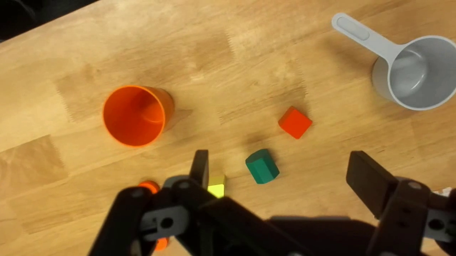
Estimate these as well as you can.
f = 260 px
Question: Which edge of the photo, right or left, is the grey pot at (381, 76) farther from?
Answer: left

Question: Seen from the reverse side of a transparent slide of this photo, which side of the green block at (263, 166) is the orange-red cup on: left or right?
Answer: right

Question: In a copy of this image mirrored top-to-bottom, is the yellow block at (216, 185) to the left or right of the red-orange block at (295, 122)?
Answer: left

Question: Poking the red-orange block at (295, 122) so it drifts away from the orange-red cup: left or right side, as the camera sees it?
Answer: left

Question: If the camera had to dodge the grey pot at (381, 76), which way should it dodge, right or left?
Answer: left

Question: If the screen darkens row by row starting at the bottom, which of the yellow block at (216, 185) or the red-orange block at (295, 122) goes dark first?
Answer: the yellow block

